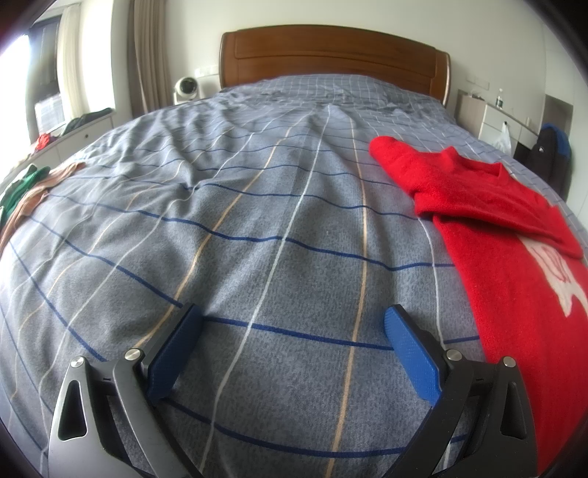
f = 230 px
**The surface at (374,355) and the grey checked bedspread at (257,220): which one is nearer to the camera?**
The surface at (374,355).

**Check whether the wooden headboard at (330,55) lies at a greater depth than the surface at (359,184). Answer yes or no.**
Yes.

